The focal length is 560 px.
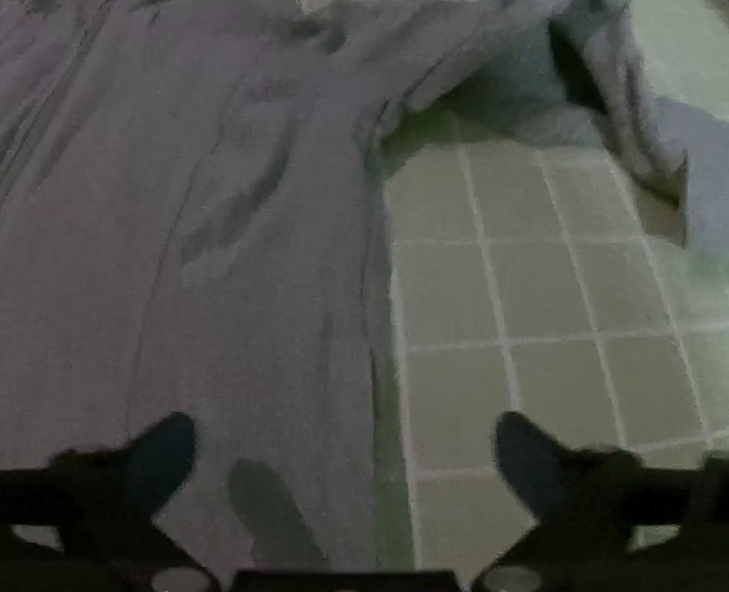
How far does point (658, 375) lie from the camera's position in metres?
0.195

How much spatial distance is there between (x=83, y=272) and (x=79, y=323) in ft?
0.078

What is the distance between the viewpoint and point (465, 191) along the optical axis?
0.796 ft

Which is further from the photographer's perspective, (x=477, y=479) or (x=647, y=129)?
(x=647, y=129)

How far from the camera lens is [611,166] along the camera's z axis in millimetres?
255

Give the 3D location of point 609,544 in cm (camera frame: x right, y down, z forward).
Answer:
(3.2, 3.2, 6.3)

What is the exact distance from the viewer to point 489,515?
16.9 centimetres

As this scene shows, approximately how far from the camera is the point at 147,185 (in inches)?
9.03

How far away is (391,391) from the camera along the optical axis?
0.193 m

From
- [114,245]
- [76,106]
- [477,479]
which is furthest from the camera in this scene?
[76,106]

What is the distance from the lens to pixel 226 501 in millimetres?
166

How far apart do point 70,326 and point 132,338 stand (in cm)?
2.7

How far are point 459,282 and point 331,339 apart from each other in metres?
0.055

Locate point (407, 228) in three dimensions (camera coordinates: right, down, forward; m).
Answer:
(0.018, -0.028, 0.231)

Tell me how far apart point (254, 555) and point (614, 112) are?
0.808 ft

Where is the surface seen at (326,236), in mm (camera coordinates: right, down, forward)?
(-15, -24, 224)

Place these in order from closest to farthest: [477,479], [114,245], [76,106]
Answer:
1. [477,479]
2. [114,245]
3. [76,106]

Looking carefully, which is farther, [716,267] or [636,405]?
[716,267]

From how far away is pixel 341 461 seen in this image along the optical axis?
0.176 m

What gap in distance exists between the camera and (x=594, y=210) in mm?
238

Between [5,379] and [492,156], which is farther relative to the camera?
[492,156]

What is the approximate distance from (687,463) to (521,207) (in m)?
0.127

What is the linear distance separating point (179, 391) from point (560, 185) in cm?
18.6
